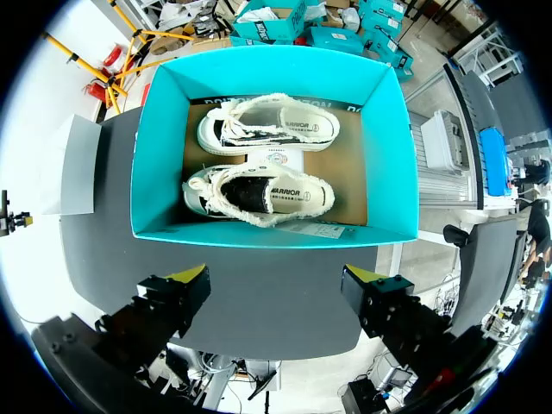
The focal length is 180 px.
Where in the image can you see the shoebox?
[159, 155]

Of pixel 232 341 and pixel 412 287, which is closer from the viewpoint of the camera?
pixel 412 287

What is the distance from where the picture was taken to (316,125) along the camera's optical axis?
314 mm

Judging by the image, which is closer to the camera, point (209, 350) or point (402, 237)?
point (402, 237)

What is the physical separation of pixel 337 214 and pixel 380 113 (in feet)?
0.723

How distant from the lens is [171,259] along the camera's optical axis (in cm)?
34.7

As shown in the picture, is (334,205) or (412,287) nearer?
(412,287)

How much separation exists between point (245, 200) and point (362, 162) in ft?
0.840

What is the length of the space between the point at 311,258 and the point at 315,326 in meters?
0.181

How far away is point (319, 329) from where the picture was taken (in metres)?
0.355

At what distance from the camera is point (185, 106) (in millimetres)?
315

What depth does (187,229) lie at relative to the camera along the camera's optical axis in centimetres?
24.8

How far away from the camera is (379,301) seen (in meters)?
0.065

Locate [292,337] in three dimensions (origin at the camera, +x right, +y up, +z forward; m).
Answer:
(0.036, -0.319, 0.354)

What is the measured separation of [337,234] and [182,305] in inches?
8.29

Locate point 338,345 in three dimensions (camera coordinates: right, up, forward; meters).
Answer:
(0.162, -0.372, 0.358)

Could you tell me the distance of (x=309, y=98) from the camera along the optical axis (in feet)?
1.076

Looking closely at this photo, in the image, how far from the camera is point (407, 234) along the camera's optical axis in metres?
0.224
